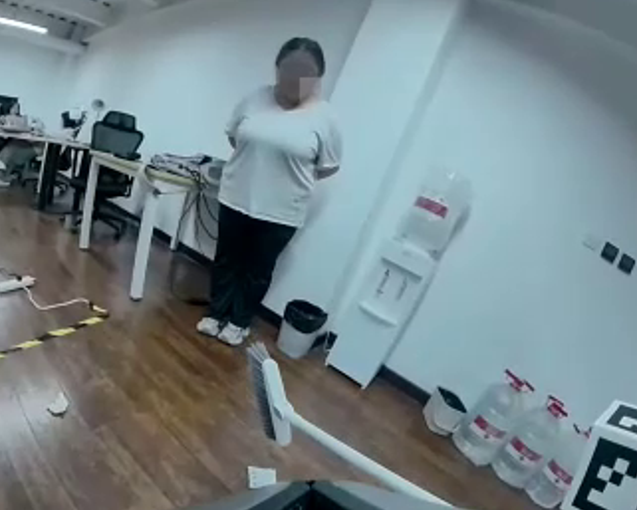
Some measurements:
### In this picture, how far from the camera is the surface at (405, 225), in centimeters? Leave out the unit.
174

### Please give distance of the surface at (127, 203) from the surface at (245, 344). Give it in centimeters. Leave out the unit.
268

### What's farther from the viewpoint: the surface at (127, 203) or the surface at (536, 308)?
surface at (127, 203)

### Give me the range from the camera to the surface at (237, 219). Give it in centimeters. Leave out the unit.
154

### Give an estimate of the distance between the surface at (405, 225) and the surface at (237, 219). Give it in centimeters. Leave out the unit.
93

### What's the z-distance of the surface at (266, 318) from the camera, in centimeters? Leave out the unit.
205

